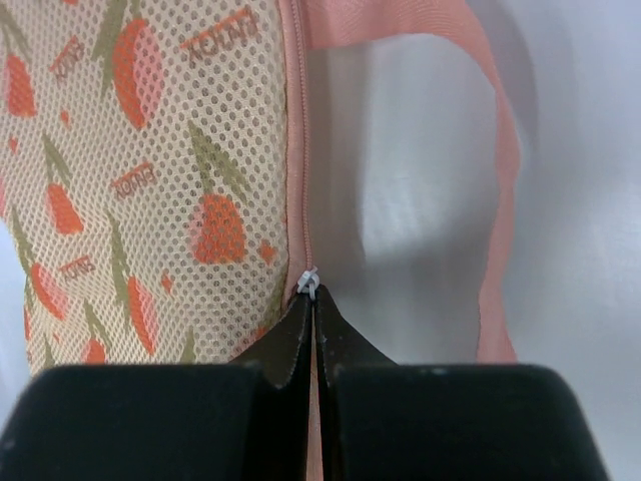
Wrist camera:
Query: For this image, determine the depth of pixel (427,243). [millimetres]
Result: 127mm
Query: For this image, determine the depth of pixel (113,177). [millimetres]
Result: 134mm
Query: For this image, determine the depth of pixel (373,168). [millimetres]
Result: 130mm
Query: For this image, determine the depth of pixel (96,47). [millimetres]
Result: 124mm
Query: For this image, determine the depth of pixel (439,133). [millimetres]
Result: 118mm
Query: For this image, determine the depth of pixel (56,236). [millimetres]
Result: 158mm
